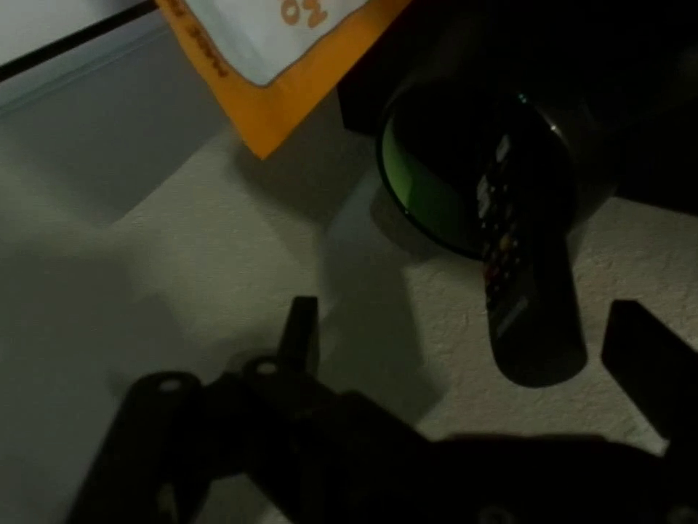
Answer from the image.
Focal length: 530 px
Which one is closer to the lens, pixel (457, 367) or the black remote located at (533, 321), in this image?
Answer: black remote located at (533, 321)
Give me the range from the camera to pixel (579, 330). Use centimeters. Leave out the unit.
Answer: 17
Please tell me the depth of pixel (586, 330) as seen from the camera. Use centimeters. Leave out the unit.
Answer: 24
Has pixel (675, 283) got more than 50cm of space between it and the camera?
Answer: No
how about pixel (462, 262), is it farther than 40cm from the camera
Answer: No
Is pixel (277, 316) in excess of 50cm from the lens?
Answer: No
